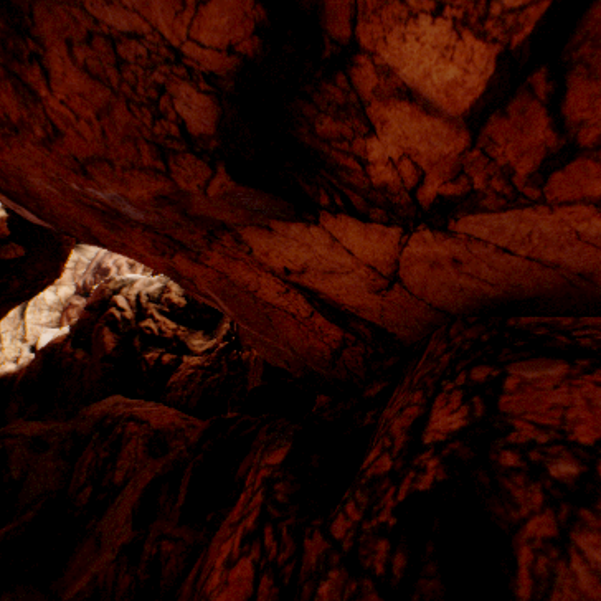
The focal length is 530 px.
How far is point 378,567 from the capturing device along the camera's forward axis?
14.9 feet

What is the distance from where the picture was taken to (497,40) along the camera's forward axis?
15.8 feet

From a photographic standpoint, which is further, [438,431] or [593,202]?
[593,202]

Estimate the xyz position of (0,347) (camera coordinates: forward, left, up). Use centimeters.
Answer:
(4799, 2435, -381)

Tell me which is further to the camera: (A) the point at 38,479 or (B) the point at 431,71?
(A) the point at 38,479

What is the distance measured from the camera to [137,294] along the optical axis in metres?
42.7

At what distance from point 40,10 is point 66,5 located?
0.68m

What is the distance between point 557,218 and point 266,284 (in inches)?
239

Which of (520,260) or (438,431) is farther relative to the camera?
(520,260)

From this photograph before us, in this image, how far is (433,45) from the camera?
203 inches

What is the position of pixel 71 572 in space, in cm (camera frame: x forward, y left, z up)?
(2489, 970, -1180)

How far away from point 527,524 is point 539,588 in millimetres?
461

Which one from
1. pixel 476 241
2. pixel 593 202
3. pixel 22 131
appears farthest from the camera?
pixel 22 131

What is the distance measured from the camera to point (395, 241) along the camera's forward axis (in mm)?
7771

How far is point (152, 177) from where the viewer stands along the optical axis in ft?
28.5

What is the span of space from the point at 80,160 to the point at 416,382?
21.5 feet

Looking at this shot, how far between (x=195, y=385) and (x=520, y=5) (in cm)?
3284

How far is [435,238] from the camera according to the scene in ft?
23.9

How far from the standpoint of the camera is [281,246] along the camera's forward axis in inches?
369

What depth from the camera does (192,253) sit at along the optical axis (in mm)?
11167

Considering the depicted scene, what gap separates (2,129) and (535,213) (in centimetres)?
846

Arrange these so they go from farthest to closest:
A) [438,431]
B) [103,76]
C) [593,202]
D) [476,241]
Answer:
1. [103,76]
2. [476,241]
3. [593,202]
4. [438,431]

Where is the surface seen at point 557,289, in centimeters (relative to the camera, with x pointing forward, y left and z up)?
(675, -351, 15)
